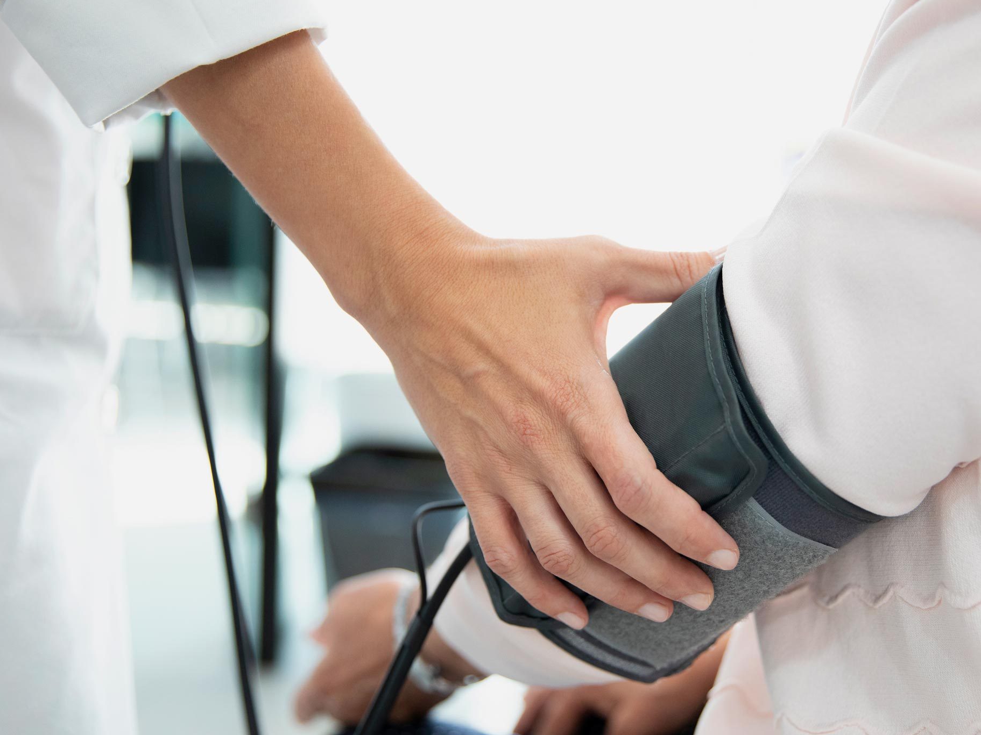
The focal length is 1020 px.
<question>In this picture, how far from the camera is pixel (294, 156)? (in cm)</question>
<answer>Around 45.7 cm.</answer>
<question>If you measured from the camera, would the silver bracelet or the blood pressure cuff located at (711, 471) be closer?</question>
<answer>The blood pressure cuff, by the look of it.</answer>
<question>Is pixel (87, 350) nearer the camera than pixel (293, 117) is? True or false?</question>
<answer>false</answer>
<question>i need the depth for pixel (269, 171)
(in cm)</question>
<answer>It's roughly 46.5 cm from the lens.</answer>
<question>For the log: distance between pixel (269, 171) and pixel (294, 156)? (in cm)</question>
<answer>Around 1.7 cm.</answer>
